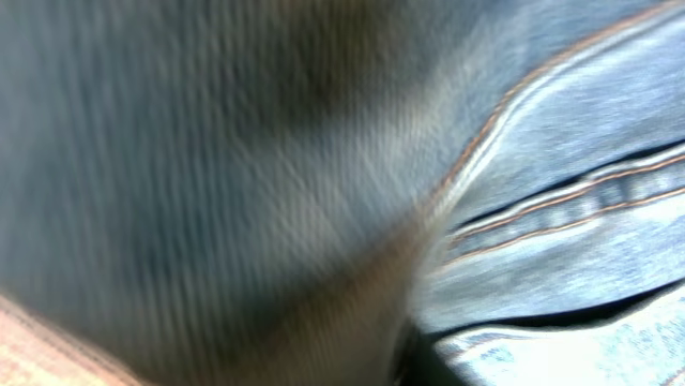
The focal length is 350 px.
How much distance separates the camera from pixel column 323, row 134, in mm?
91 mm
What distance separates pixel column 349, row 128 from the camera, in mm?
94 mm
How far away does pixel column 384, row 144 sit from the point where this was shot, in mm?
101 mm
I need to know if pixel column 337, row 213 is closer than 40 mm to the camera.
No
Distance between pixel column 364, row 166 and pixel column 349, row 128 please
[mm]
12 mm
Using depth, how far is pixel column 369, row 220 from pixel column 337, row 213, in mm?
11 mm
